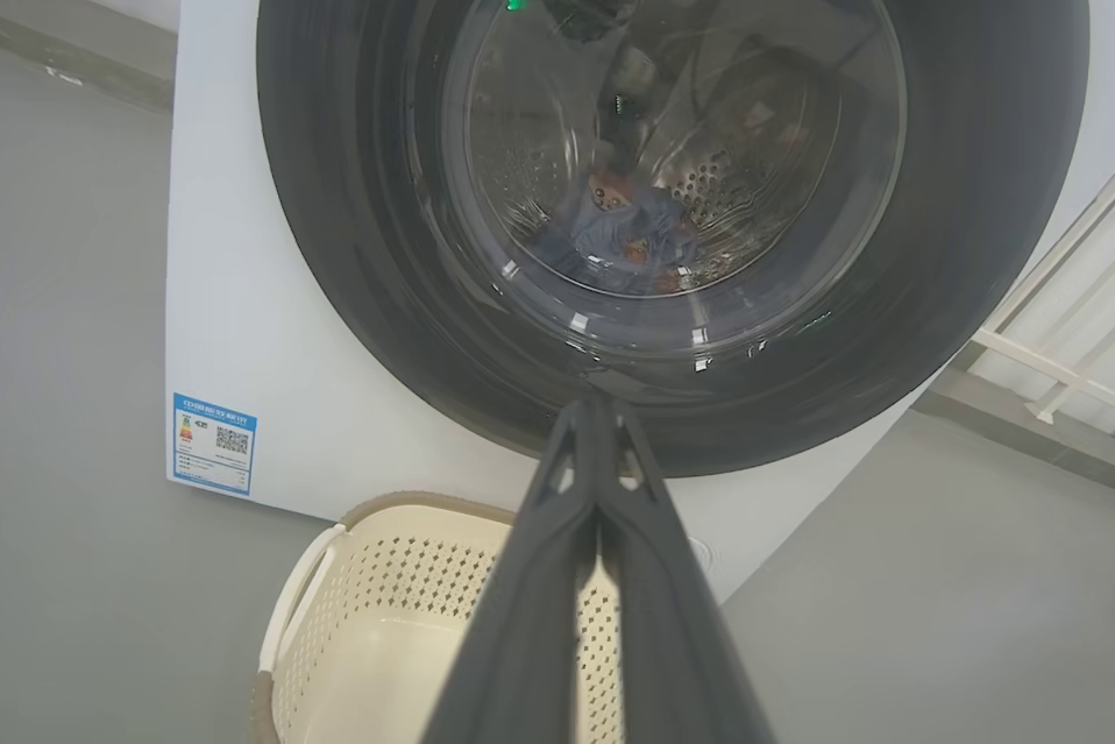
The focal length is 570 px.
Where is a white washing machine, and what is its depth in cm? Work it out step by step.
Position in the image: (434, 250)
Endpoints: (169, 252), (1039, 252)
Span in the image = 1039 - 169 = 870 px
Physical span ≈ 57.2 cm
Distance from the camera = focal length · physical span / span in the image = 570 · 57.2 / 870 = 37.5 cm
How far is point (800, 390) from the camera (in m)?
0.404
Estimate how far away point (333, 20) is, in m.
0.288
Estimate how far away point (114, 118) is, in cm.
91.0
